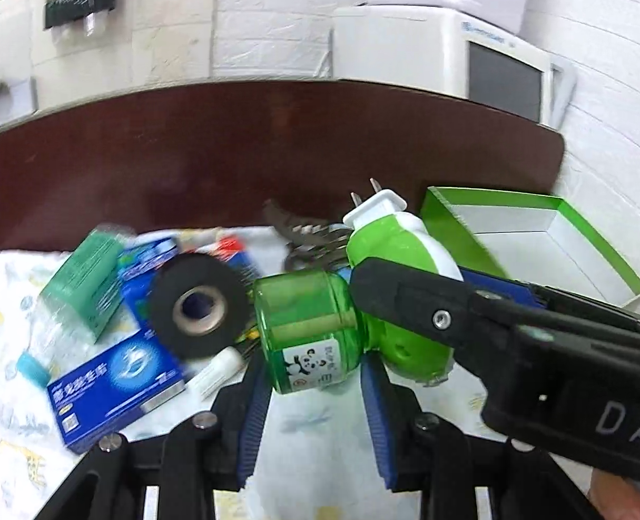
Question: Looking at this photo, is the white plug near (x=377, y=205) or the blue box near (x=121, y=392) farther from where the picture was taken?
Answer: That's the blue box.

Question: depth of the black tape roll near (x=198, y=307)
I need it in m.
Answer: About 0.204 meters.

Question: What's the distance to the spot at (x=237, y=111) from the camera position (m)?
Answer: It's 0.232 meters away.

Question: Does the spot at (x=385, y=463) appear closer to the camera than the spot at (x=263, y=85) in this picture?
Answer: yes

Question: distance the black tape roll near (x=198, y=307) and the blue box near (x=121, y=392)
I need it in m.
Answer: About 0.079 meters.

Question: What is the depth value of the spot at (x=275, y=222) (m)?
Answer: 0.262 meters from the camera.

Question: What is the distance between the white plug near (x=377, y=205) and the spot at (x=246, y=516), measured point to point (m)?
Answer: The distance is about 0.175 meters.

